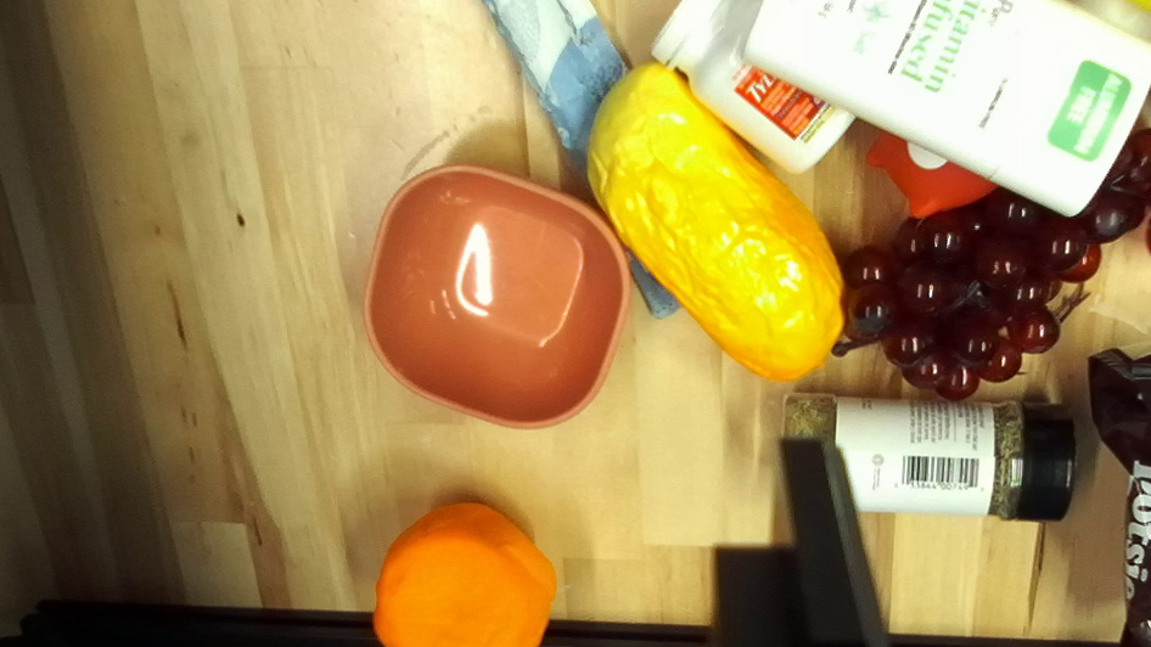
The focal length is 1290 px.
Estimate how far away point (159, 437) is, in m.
0.56
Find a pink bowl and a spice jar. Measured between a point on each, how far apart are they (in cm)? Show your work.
Pink bowl: pixel (495, 304), depth ≈ 49.6 cm
Spice jar: pixel (933, 455), depth ≈ 46.8 cm
Gap across the image ≈ 17.3 cm
Depth gap = 49.6 - 46.8 = 2.8 cm
Distance = sqrt(gap across the image^2 + depth gap^2) = sqrt(17.3^2 + 2.8^2) = 17.5 cm
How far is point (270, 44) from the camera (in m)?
0.47
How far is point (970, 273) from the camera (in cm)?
45.0
